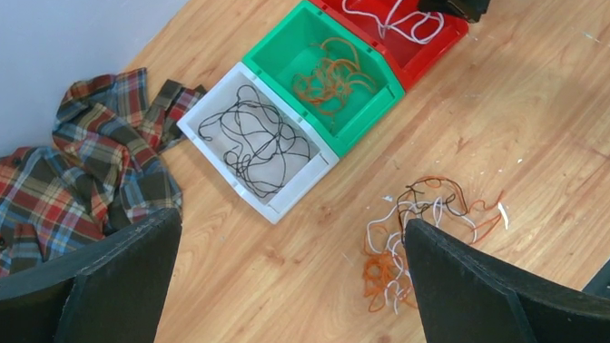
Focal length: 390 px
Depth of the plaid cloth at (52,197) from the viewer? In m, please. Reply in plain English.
The distance between the lens and the plaid cloth at (52,197) is 0.562 meters.
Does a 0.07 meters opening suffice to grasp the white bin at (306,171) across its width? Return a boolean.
False
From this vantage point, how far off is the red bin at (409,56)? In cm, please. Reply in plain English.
From where the picture was taken, the red bin at (409,56) is about 51.5 centimeters away.
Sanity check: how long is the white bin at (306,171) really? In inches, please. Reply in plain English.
The span of the white bin at (306,171) along its longest direction is 7.3 inches.
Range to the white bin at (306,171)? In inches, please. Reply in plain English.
In camera coordinates, the white bin at (306,171) has a depth of 19.7 inches.
